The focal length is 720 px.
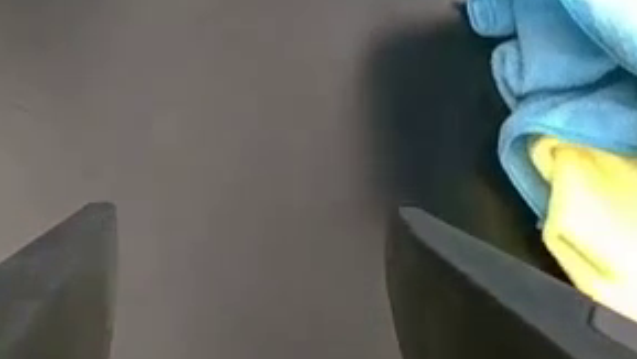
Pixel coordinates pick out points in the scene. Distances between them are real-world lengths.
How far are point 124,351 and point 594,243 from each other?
0.245 metres

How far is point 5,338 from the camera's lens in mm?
61

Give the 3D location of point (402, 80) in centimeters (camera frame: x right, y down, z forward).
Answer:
(4.2, -5.3, 38.4)

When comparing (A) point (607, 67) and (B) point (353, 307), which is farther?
(A) point (607, 67)

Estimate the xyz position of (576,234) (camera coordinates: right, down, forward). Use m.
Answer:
(0.126, 0.026, 0.387)

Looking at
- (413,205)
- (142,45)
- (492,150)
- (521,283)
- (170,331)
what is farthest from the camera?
(492,150)

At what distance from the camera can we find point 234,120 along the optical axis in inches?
12.31

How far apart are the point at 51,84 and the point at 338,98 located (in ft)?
0.469

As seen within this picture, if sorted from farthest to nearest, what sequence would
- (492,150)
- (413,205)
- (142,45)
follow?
1. (492,150)
2. (413,205)
3. (142,45)

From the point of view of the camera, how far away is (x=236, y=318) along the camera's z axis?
284 millimetres

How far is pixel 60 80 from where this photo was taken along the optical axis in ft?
0.883

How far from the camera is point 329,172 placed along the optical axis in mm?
334

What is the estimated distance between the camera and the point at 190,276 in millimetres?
277

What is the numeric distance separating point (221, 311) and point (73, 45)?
122mm

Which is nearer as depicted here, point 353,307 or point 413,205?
point 353,307

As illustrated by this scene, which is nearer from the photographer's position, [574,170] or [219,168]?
[219,168]

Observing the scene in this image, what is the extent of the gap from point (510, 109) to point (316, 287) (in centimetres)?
18.0

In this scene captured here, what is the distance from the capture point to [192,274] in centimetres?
27.8

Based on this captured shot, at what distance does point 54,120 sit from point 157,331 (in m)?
0.089

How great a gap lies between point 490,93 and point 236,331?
0.716 feet

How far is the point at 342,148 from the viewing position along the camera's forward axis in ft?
1.129

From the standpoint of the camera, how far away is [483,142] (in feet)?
1.327

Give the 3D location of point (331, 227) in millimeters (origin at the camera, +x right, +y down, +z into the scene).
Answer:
(4, 21, 325)
